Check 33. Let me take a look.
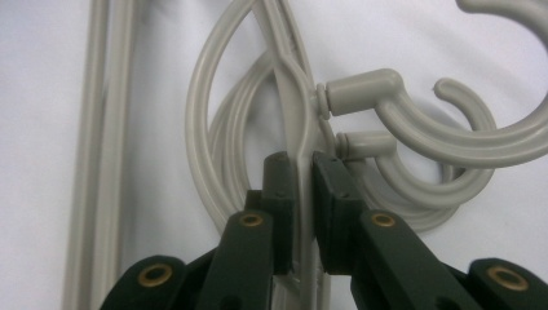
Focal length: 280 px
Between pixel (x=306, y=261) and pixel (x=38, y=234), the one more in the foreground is pixel (x=306, y=261).
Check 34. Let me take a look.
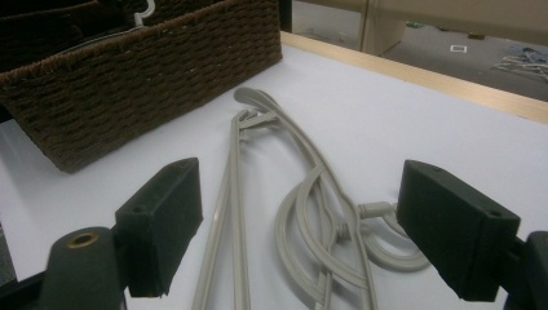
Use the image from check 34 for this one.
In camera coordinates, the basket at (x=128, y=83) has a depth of 32.7 cm.
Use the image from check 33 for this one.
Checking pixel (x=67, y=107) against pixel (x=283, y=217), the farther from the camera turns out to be pixel (x=67, y=107).
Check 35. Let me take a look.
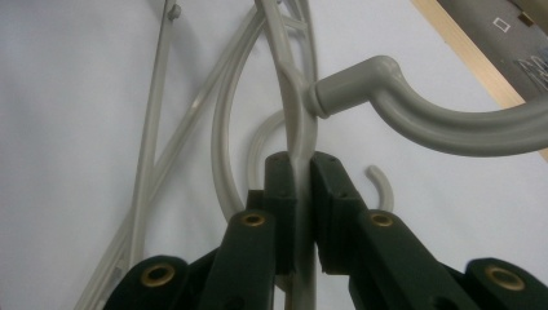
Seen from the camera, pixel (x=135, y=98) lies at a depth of 22.8 cm.
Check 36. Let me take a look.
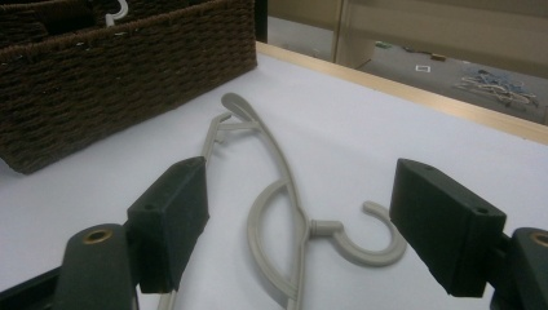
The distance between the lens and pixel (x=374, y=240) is 23.7 cm.
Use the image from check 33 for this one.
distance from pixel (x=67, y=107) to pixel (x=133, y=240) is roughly 8.8 cm
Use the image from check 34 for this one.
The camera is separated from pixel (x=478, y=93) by 41.5 cm.
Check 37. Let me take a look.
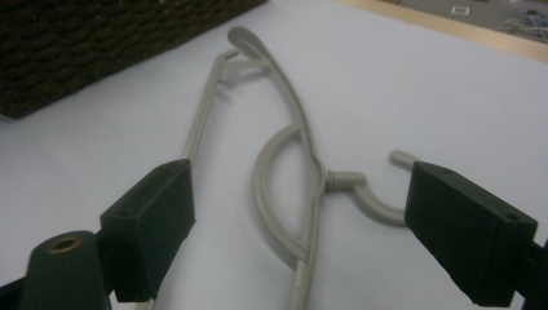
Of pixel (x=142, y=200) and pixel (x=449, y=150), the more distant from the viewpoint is pixel (x=449, y=150).
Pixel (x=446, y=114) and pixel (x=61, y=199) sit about 32.9 cm from each other.
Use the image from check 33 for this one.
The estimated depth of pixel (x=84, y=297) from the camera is 12.7 cm.
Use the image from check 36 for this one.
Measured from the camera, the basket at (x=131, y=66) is 33.5 cm away.
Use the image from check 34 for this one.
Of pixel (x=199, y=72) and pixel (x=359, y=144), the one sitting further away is pixel (x=199, y=72).
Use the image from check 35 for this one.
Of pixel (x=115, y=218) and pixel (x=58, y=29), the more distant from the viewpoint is pixel (x=58, y=29).
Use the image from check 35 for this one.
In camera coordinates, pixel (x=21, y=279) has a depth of 16.3 cm.
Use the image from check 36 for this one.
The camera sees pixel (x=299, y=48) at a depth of 221.9 cm.
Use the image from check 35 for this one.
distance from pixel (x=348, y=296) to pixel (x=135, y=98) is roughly 22.7 cm
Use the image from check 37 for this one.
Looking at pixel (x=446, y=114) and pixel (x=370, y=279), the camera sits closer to pixel (x=370, y=279).
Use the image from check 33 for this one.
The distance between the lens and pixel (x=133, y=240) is 14.4 cm.
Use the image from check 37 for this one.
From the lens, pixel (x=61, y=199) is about 21.2 cm away.
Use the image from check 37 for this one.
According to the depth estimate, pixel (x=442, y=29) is 39.0 cm from the camera.
